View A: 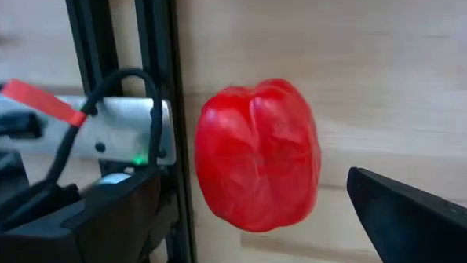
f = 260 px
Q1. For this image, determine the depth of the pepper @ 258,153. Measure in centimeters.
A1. 13.1 cm.

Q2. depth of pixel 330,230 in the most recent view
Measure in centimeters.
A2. 21.1 cm.

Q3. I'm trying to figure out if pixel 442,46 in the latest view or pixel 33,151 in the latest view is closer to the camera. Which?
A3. Pixel 442,46 in the latest view.

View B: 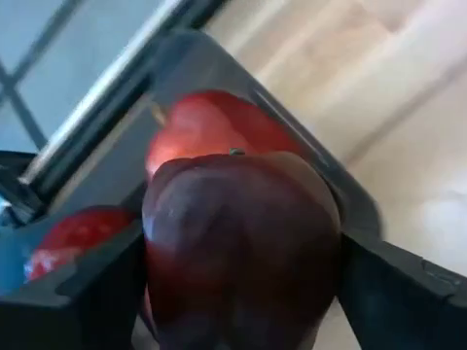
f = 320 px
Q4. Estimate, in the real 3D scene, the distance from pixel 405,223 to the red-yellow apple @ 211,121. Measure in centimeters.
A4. 13.3 cm.

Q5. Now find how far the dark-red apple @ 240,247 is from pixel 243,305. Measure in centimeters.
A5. 1.6 cm.

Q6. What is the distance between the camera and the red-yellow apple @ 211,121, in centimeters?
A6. 15.5 cm.

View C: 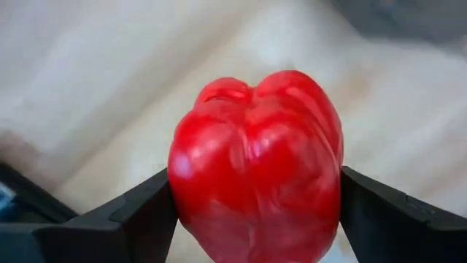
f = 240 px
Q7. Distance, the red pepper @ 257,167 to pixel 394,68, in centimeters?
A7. 23.3 cm.

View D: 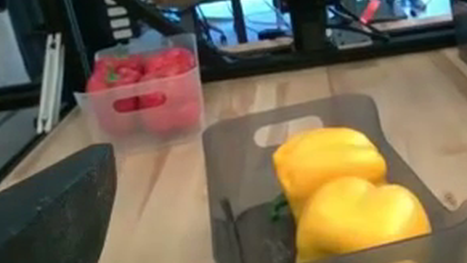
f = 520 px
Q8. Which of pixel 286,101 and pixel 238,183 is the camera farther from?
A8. Pixel 286,101.

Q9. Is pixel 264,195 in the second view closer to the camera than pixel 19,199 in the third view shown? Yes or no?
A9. Yes.

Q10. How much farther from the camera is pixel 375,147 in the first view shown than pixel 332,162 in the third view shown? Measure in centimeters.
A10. 9.6 cm.

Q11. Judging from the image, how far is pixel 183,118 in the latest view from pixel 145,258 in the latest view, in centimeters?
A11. 21.7 cm.

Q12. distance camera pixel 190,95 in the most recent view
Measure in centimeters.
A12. 59.2 cm.

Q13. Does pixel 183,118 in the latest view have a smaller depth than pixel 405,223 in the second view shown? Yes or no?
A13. No.

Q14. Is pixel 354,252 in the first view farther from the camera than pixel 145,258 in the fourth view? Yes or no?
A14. No.

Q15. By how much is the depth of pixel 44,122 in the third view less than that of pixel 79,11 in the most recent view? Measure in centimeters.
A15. 58.6 cm.

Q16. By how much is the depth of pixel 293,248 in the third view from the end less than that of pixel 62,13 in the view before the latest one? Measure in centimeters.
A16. 11.5 cm.

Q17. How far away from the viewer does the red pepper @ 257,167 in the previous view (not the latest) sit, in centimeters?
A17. 7.6 cm.

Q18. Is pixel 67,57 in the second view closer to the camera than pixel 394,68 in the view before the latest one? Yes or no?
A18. No.

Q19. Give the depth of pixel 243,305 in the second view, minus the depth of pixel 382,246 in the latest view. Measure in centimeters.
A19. -16.9 cm.

